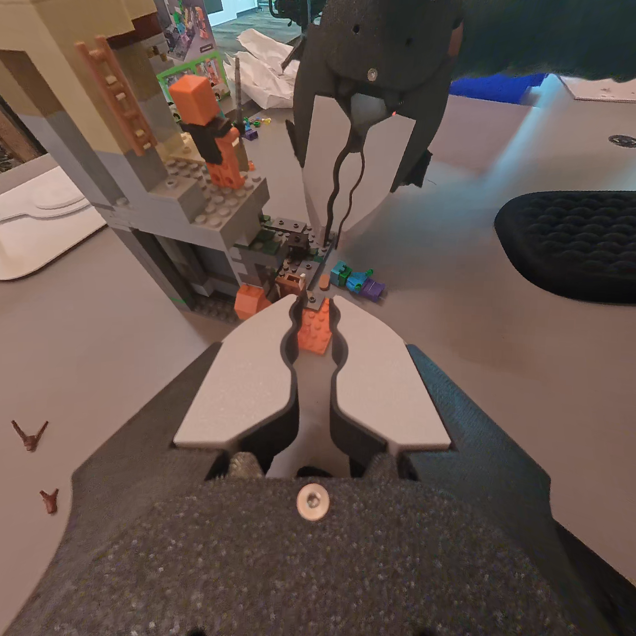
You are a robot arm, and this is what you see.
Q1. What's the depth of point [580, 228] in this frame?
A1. Approx. 22.8 centimeters.

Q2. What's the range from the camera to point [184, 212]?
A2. Approx. 12.2 centimeters.

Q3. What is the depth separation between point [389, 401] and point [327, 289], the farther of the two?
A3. Approx. 15.3 centimeters.

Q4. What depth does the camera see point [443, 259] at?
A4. Approx. 24.1 centimeters.

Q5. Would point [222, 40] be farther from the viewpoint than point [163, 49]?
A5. Yes.

